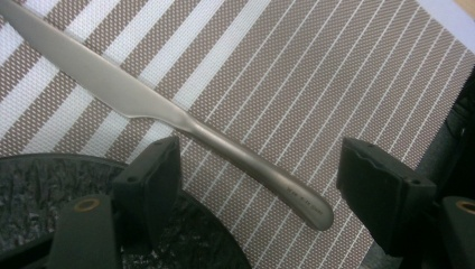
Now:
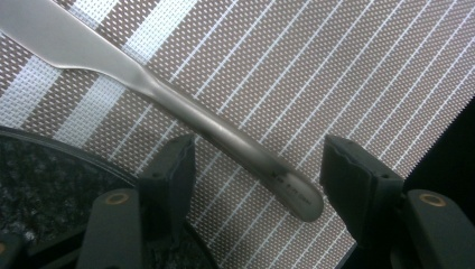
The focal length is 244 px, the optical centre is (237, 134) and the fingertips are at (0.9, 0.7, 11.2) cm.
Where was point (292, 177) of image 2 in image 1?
[305, 192]
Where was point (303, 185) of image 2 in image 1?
[314, 198]
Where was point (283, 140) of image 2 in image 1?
[295, 160]
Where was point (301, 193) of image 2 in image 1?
[313, 204]
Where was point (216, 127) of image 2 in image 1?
[241, 153]
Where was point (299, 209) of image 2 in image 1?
[313, 219]
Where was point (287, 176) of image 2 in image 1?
[300, 191]
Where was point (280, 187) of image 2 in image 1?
[295, 200]
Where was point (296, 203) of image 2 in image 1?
[310, 214]
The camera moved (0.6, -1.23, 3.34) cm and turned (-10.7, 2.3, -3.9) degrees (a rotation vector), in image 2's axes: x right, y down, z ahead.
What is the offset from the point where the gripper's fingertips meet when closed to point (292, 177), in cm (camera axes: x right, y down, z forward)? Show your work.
Match in image 1: (305, 192)
Lens distortion: small
Without the rotation = (305, 192) rotated by (10.7, -2.3, 3.9) degrees = (290, 149)
Disparity in y = 149 - 177 = -28 px
Pixels from centre = 149 - 134 = 15 px
Depth = (focal length * move down - pixels from centre * move ahead) / disparity = (244 * (-1.23) - 15 * 3.34) / (-28) = (-300.12 - 50.1) / (-28) = -350.22 / (-28) = 12.5 cm
Right of the camera = (x - centre x) * depth / focal length = (292 - 237) * 12.5 / 244 = 2.8 cm
Down from the camera = (y - centre y) * depth / focal length = (177 - 134) * 12.5 / 244 = 2.2 cm
From the fingertips = (right, down, depth) - fingertips = (2.8, 2.2, 12.5) - (0.9, 0.7, 11.2) = (1.9, 1.5, 1.3) cm
Is that point where the fingertips would close? no
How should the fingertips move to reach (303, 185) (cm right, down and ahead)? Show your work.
Match in image 1: (314, 198)
Lens distortion: small
Without the rotation = (314, 198) rotated by (10.7, -2.3, 3.9) degrees = (298, 155)
Disparity in y = 155 - 185 = -30 px
Pixels from centre = 155 - 134 = 21 px
Depth = (focal length * move down - pixels from centre * move ahead) / disparity = (244 * (-1.23) - 21 * 3.34) / (-30) = (-300.12 - 70.14) / (-30) = -370.26 / (-30) = 12.3 cm
Right of the camera = (x - centre x) * depth / focal length = (303 - 237) * 12.3 / 244 = 3.3 cm
Down from the camera = (y - centre y) * depth / focal length = (185 - 134) * 12.3 / 244 = 2.6 cm
From the fingertips = (right, down, depth) - fingertips = (3.3, 2.6, 12.3) - (0.9, 0.7, 11.2) = (2.4, 1.9, 1.1) cm
Is that point where the fingertips would close? no
